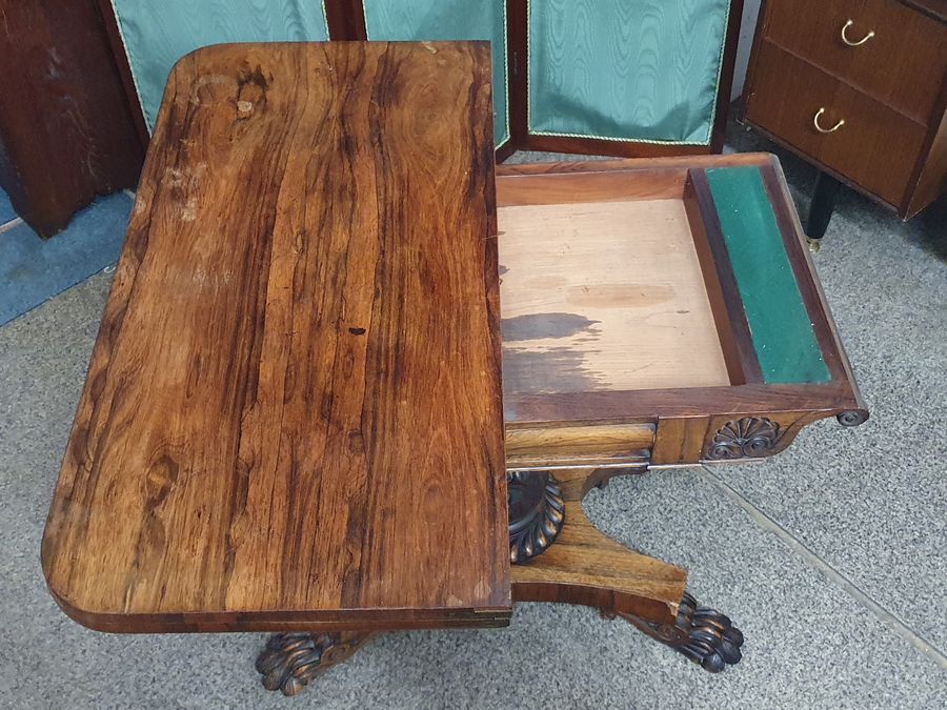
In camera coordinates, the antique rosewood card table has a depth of 1.66 m.
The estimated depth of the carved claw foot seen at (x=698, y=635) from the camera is 2.16 m.
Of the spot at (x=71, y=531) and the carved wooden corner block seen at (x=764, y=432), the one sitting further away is the carved wooden corner block seen at (x=764, y=432).
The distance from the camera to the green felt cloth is 1.92 m.
